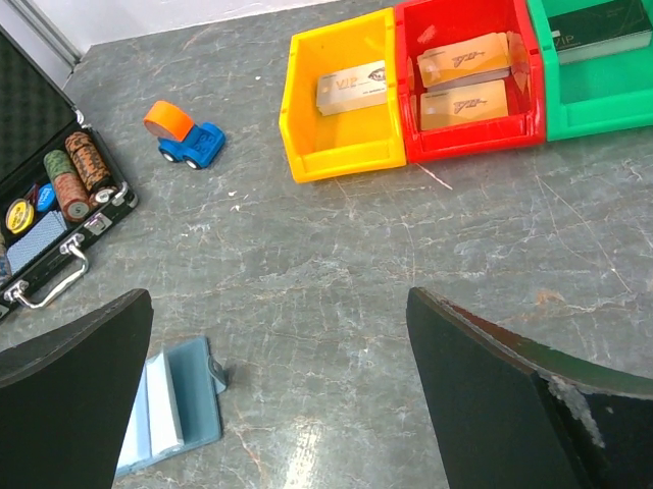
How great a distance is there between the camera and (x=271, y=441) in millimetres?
378

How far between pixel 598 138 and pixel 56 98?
0.71 meters

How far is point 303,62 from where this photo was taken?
20.21 inches

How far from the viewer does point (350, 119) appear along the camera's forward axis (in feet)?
1.73

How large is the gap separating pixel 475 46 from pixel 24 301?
62.2 centimetres

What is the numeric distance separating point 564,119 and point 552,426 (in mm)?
390

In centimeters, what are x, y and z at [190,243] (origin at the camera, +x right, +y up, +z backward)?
(-16.4, 0.1, -51.6)

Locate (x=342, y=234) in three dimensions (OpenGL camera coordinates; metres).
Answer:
(0.015, 0.010, -0.458)

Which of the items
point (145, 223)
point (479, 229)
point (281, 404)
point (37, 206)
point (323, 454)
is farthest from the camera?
point (37, 206)

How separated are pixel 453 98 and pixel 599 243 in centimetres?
21.3

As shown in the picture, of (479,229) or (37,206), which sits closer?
(479,229)

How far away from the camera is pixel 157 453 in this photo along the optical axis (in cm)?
39.3

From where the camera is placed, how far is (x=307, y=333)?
1.370ft

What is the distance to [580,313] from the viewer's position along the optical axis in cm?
36.0

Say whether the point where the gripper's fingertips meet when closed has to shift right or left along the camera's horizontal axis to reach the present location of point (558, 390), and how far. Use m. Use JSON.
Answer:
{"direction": "right", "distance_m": 0.053}

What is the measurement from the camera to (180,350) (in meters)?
0.44

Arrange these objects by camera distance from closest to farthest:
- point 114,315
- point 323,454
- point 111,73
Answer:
1. point 114,315
2. point 323,454
3. point 111,73

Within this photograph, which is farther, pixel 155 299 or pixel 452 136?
pixel 155 299

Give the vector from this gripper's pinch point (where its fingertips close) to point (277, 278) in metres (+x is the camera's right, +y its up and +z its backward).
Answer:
(-0.036, -0.018, -0.308)

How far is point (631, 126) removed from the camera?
0.40 m

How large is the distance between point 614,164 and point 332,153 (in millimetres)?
251

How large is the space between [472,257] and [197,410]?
290 mm

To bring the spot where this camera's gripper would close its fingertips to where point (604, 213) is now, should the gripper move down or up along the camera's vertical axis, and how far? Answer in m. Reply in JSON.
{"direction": "up", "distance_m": 0.044}

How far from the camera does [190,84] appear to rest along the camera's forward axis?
26.77 inches

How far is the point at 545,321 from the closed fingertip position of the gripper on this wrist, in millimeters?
288

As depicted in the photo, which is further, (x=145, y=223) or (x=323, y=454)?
(x=145, y=223)

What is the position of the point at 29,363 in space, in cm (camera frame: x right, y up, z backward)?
(-5.7, -2.3, -7.8)
